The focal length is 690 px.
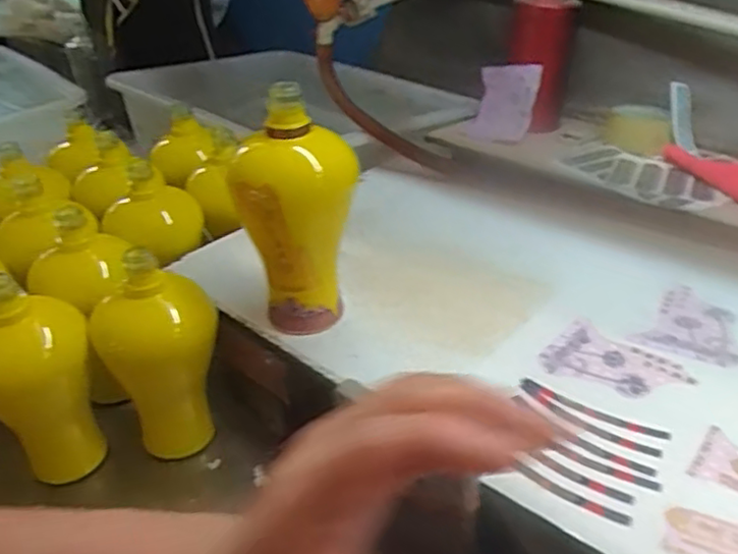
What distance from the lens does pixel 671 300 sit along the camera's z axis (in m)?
0.635

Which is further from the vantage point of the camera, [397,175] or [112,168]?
[397,175]

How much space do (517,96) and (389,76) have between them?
0.284 m

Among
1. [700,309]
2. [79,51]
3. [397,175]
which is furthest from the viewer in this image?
[79,51]

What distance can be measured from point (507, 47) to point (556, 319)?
47.6cm

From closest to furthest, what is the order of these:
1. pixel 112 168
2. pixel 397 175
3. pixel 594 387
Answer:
pixel 594 387 < pixel 112 168 < pixel 397 175

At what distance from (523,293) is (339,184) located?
0.233 meters

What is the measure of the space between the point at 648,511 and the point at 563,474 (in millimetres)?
57

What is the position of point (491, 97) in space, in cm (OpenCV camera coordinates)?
(16.8, -24.7, 95.2)

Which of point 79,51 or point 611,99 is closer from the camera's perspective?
point 611,99

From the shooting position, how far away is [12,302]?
542 mm

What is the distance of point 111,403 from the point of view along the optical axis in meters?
0.713

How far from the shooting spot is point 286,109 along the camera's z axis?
52.6cm

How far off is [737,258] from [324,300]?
1.357ft

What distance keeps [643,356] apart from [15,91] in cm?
102.3

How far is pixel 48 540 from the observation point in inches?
12.79

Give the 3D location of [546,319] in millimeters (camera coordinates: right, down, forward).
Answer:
(163, 39, 637)

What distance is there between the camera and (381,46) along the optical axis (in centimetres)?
111.4

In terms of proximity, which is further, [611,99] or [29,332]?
[611,99]

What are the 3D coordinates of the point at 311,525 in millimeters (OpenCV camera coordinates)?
(-18, 78, 215)

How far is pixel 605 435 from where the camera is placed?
501mm

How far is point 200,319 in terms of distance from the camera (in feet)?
1.993

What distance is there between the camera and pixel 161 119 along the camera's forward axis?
1.019 metres
